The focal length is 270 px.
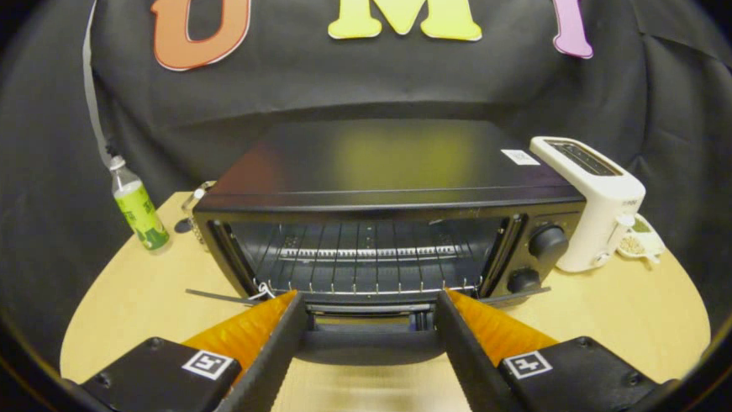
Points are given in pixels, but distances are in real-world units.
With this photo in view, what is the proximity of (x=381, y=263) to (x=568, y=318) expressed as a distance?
274mm

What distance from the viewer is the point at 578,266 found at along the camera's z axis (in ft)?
0.962

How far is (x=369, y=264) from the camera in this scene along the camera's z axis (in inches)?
13.12

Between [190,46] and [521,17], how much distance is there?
2.639ft

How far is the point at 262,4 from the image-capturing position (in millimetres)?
390

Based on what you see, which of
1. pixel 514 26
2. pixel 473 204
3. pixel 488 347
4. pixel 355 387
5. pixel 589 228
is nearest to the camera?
pixel 488 347

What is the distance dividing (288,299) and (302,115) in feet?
1.645

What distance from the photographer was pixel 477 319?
10.9 cm

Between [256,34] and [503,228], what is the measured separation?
0.612 metres

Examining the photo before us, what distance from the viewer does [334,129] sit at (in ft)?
1.106

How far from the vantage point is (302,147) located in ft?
0.933

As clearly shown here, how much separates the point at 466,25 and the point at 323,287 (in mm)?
639

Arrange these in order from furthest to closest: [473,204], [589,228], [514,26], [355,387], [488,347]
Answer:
[514,26], [589,228], [355,387], [473,204], [488,347]

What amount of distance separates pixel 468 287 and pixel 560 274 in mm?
178

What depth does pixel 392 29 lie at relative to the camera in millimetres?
448

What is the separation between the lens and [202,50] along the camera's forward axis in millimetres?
432

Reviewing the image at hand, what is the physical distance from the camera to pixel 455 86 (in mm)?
515

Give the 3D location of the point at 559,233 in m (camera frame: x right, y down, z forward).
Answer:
(0.156, 0.028, 0.177)

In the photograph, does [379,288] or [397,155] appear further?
[379,288]

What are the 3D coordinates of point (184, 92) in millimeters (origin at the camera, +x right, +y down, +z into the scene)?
(-442, -302, 484)

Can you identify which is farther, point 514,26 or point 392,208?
point 514,26

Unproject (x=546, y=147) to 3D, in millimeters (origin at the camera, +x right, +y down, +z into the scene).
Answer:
(274, -97, 334)
